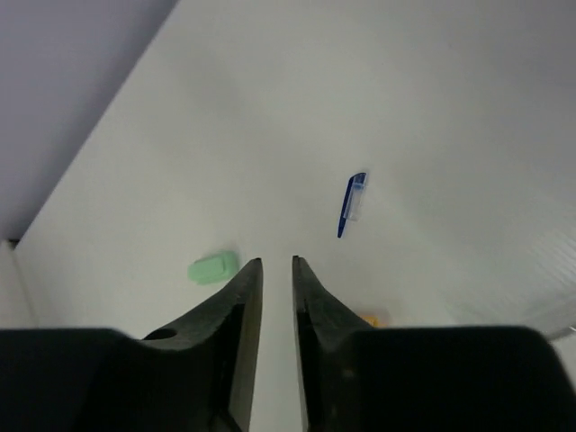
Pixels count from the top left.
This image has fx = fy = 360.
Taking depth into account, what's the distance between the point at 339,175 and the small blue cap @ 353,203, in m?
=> approx. 0.026 m
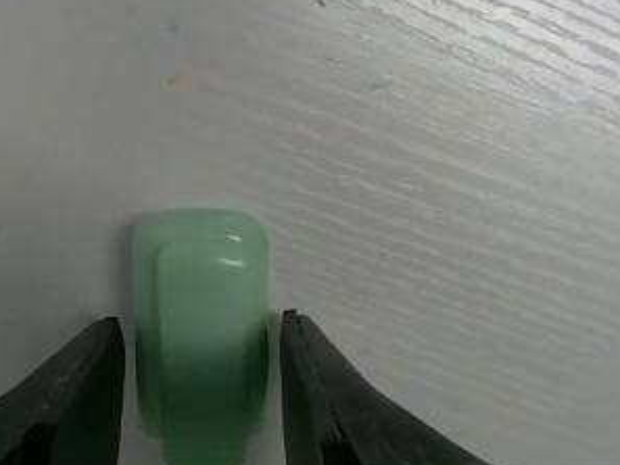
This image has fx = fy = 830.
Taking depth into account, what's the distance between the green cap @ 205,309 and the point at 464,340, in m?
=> approx. 0.051 m
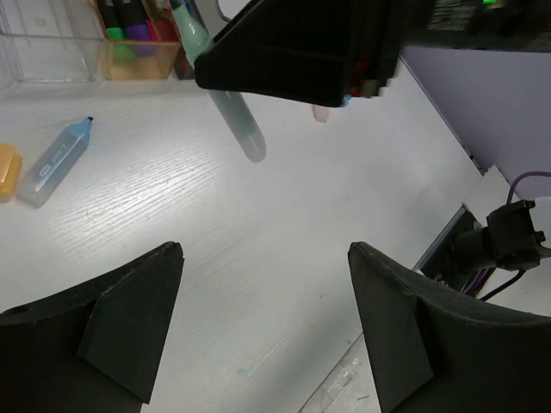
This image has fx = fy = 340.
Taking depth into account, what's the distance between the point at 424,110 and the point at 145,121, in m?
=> approx. 0.545 m
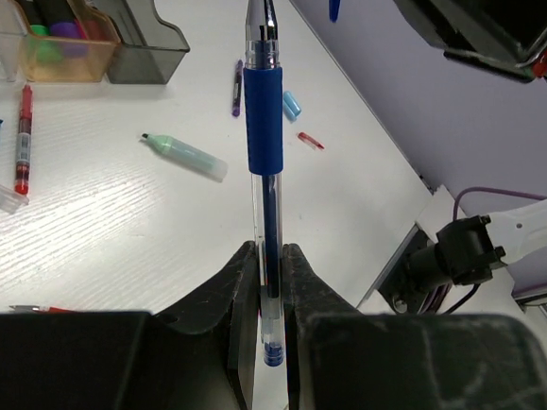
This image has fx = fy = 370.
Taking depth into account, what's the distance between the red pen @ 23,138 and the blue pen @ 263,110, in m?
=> approx. 0.325 m
